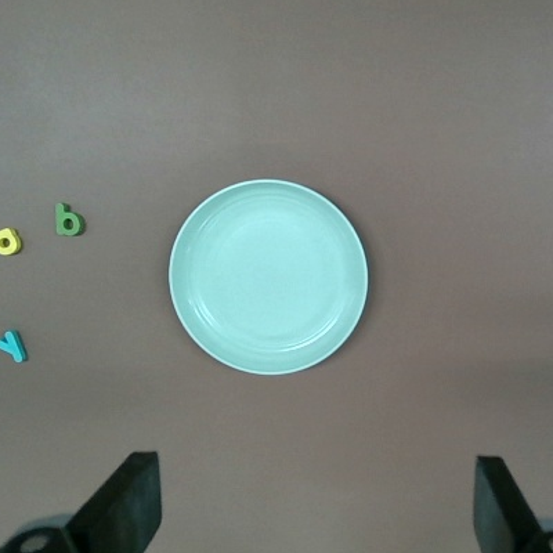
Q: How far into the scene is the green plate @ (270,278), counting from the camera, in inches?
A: 22 in or so.
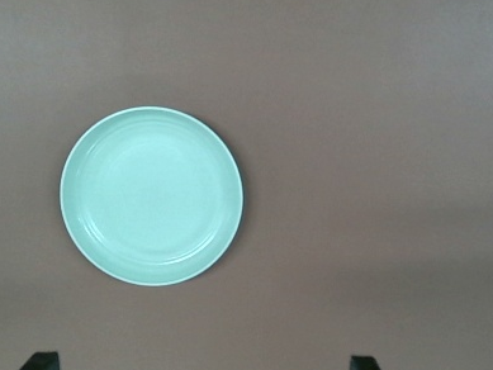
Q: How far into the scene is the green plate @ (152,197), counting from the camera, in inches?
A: 22 in or so.
